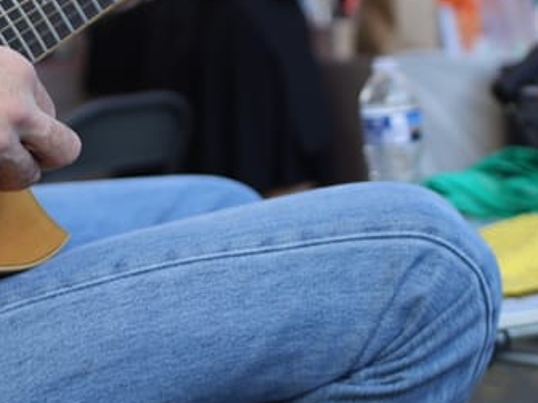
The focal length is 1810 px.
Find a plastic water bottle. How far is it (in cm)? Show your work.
Location: (391, 124)
Edges: (381, 56), (399, 179)
Apparent span = √((399 − 381)² + (179 − 56)²) = 124 px
Actual span ≈ 18.3 cm
Distance from the camera = focal length × actual span ÷ apparent span = 1810 × 18.3 ÷ 124 = 267.1 cm
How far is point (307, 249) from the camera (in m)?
1.74
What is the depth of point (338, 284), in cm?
172.9
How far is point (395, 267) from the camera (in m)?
1.73
